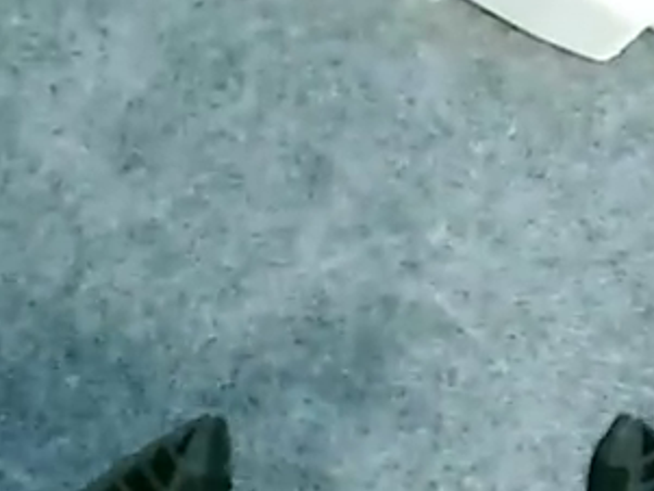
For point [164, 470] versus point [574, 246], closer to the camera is point [164, 470].
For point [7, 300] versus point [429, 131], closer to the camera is point [7, 300].
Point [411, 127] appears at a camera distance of 187mm.
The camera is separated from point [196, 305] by 167mm.
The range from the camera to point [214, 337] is 165mm.
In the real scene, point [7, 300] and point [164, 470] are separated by 58mm, point to point.
